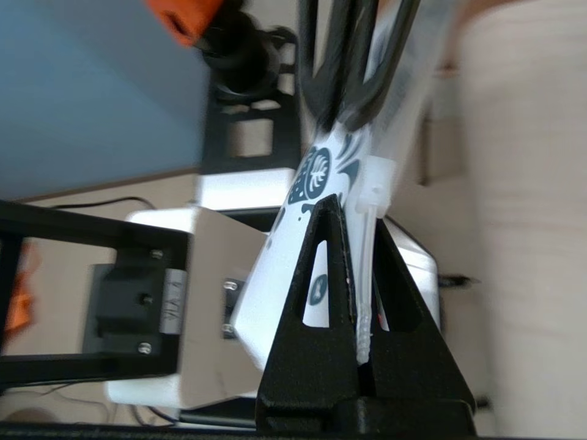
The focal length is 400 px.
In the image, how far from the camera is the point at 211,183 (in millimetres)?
568

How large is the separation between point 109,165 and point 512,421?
1449 millimetres

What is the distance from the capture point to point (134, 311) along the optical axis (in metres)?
0.254

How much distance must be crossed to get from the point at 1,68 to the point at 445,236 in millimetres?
1141

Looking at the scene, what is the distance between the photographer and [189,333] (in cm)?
26.8

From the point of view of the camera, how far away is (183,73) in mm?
947

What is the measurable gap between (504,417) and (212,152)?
0.482m

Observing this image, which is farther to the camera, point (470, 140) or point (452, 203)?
point (452, 203)

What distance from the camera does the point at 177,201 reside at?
1.502m

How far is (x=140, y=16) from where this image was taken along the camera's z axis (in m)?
0.784

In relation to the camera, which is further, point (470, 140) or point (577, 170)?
point (470, 140)

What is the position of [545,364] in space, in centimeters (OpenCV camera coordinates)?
(15.8, 9.1, 23.9)

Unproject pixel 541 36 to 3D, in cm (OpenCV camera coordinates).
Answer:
(19.3, -14.2, 29.6)

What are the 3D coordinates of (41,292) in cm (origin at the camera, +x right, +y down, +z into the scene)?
(-100.8, 29.0, 161.3)

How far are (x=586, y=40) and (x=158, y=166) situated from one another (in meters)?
1.346

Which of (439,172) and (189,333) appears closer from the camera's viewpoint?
(189,333)

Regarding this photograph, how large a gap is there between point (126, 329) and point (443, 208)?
99.9 centimetres

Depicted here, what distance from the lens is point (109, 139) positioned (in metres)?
1.224

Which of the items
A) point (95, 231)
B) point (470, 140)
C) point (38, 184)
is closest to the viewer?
point (95, 231)

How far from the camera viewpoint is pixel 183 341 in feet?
0.854

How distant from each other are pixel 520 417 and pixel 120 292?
0.268 m

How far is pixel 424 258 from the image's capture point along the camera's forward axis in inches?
31.79

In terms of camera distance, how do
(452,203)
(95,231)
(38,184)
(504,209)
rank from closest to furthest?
(95,231), (504,209), (452,203), (38,184)
